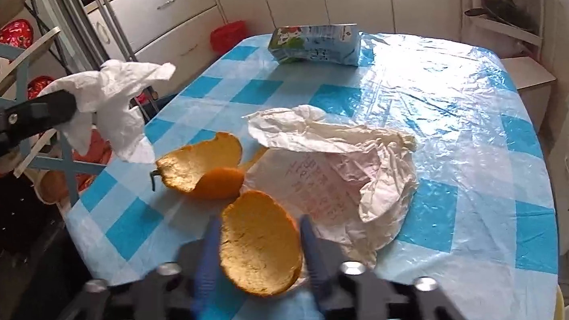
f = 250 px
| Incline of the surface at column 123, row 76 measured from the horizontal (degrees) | 28 |
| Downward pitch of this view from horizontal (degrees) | 44 |
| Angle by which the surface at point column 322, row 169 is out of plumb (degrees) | 67 |
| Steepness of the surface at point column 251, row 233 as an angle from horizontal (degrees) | 14 |
